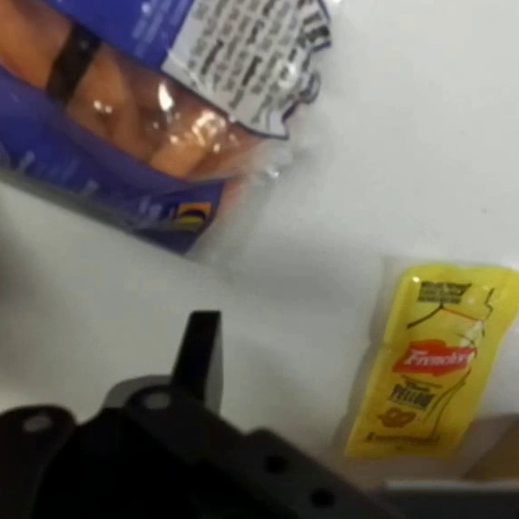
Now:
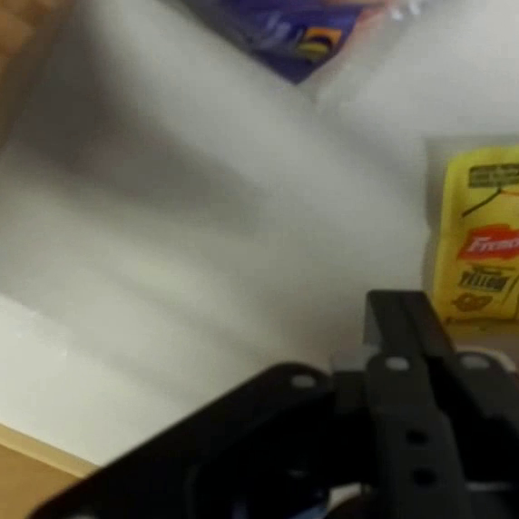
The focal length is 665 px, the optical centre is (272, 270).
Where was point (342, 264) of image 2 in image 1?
[265, 412]
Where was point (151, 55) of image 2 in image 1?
[45, 249]
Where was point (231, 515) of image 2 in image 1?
on the gripper
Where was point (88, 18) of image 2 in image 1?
out of view
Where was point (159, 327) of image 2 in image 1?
hidden
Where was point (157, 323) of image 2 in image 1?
hidden
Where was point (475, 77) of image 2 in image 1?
[343, 221]
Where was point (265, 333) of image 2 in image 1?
hidden
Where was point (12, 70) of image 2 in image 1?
out of view
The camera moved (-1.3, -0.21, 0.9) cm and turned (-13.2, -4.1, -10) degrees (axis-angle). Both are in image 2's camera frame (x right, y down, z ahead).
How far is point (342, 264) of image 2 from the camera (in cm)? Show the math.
In image 1: (265, 412)
Lens distortion: small
Corrected for the turn = (265, 412) rotated by (13.2, 4.1, 10) degrees = (301, 258)
Disparity in x = 301 − 342 = -41 px
Pixels from centre = 301 − 272 = 29 px
Depth = (focal length × move right − pixels from centre × move ahead) ÷ disparity = (665 × (-1.3) − 29 × 0.9) ÷ (-41) = (-864.5 − 26.1) ÷ (-41) = -890.6 ÷ (-41) = 21.7 cm
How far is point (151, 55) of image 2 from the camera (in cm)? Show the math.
In image 1: (45, 249)
Lens distortion: small
Corrected for the turn = (45, 249) rotated by (13.2, 4.1, 10) degrees = (110, 58)
Disparity in x = 110 − 151 = -41 px
Pixels from centre = 110 − 272 = -162 px
Depth = (focal length × move right − pixels from centre × move ahead) ÷ disparity = (665 × (-1.3) − (-162) × 0.9) ÷ (-41) = (-864.5 − (-145.8)) ÷ (-41) = -718.7 ÷ (-41) = 17.5 cm
